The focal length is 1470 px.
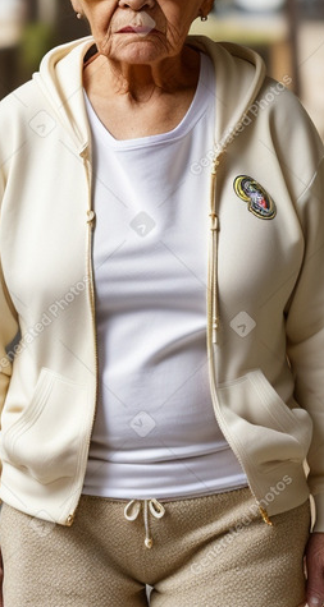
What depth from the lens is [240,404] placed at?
78.0 inches

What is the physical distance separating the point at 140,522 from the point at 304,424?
27 cm

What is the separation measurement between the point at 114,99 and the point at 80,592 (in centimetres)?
69

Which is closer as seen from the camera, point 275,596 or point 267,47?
point 275,596

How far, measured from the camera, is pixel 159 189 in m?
1.98

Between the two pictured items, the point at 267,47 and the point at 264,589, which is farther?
the point at 267,47

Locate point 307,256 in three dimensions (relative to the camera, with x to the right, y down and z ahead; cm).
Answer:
(20, -7, 203)

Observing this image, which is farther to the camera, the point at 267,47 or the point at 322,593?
the point at 267,47

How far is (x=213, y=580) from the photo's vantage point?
2.01 m

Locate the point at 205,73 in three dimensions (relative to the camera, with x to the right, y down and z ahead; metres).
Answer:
(0.06, -0.33, 2.09)

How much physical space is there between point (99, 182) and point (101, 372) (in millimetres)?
260

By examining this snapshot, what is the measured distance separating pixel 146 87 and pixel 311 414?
1.72 ft

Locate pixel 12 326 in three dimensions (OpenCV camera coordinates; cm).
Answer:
(-21, 3, 208)

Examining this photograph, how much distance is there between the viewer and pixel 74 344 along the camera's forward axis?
198 centimetres

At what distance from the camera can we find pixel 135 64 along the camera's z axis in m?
2.01

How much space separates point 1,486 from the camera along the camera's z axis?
2.09m

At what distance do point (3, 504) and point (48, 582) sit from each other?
15 centimetres

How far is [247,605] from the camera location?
2.02 m

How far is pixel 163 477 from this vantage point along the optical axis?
1.98 m

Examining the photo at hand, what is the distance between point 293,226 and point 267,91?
0.21 metres

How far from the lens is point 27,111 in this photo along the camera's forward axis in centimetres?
203
